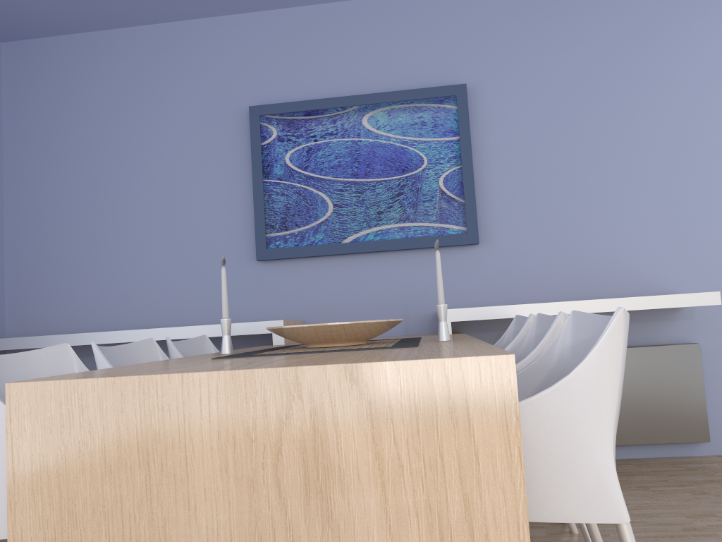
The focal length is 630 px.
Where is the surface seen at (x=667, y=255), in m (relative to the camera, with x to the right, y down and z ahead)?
(1.65, -0.08, 3.36)

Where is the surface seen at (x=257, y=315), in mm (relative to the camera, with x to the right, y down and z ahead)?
(-599, 258, 3599)

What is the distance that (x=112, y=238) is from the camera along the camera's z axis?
12.3 feet

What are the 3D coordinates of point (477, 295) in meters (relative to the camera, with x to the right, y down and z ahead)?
(0.65, 0.13, 3.46)

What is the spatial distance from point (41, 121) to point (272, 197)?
5.15ft

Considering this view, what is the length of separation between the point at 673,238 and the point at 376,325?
82.9 inches

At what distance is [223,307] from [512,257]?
72.2 inches

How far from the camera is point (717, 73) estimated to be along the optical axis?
11.2ft

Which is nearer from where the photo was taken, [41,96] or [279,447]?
[279,447]

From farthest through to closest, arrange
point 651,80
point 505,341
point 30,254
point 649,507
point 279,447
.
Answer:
point 30,254, point 651,80, point 505,341, point 649,507, point 279,447

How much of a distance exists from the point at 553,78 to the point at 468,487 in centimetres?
293

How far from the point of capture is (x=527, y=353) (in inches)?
90.2

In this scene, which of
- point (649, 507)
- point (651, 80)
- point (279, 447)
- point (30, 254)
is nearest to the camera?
point (279, 447)

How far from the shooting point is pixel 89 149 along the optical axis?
150 inches

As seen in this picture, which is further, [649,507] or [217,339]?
[217,339]

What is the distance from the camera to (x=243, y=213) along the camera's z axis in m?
3.66

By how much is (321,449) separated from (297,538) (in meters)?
0.17

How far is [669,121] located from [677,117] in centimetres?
5

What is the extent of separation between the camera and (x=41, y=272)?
3775 mm

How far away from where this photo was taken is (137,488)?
1205 mm

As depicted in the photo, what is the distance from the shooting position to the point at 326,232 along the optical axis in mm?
3521

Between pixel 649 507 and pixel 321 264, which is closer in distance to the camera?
pixel 649 507

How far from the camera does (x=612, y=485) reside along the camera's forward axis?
1.25m
